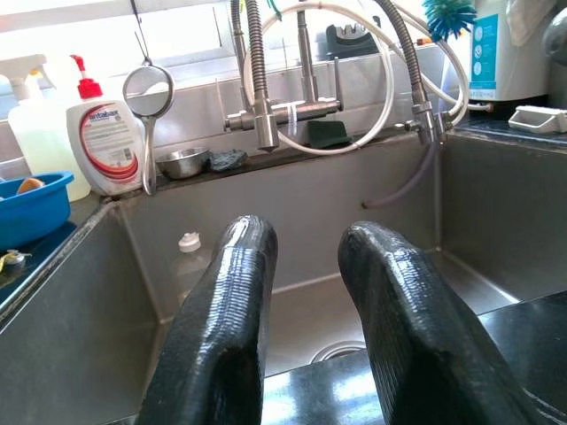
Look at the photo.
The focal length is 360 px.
**Which lies at the greater depth: the spot at pixel (305, 372) or the spot at pixel (113, 99)?**
the spot at pixel (113, 99)

**Guess how far the spot at pixel (34, 310) is from the lens.**
0.269 metres

**At what distance from the camera does the spot at pixel (40, 183) appear?**
0.425 metres

**Say the depth of the spot at pixel (512, 245).**
0.478 metres

